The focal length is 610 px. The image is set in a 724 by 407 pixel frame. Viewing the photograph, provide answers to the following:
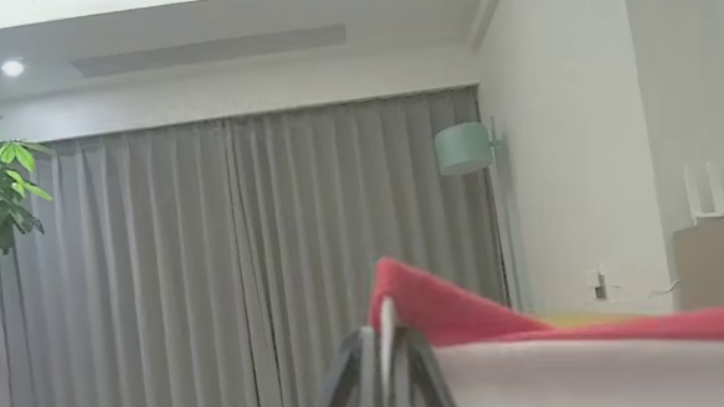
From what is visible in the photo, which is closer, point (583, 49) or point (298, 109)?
point (583, 49)

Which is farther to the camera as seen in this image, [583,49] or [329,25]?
[329,25]

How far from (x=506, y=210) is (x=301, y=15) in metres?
1.539

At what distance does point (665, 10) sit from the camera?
1.801 m

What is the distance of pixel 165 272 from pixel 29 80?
1353 millimetres

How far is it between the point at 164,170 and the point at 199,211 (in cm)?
32.5

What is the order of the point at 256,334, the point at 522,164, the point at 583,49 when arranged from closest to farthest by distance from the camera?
the point at 583,49 → the point at 522,164 → the point at 256,334

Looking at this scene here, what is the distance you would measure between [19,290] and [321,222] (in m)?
1.811

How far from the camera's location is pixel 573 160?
234.8 centimetres

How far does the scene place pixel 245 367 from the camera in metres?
3.476

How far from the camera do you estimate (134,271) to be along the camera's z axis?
11.759ft

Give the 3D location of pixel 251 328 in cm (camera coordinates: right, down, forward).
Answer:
(-65.0, 73.4, 352.7)

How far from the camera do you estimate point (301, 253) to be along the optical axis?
362.6 cm

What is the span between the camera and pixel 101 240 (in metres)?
3.622

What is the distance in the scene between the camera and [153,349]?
11.454 feet

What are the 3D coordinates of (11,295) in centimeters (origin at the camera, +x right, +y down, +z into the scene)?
(-205.2, 54.2, 355.1)

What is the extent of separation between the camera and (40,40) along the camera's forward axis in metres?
3.268

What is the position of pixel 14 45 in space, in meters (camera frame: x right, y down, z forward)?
(-1.782, -0.803, 3.280)

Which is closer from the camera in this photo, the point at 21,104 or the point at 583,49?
the point at 583,49

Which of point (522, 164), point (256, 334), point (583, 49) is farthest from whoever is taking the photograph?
point (256, 334)

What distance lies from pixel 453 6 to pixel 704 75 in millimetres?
1956

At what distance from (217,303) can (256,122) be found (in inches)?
43.84

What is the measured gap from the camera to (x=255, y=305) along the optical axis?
11.660 ft
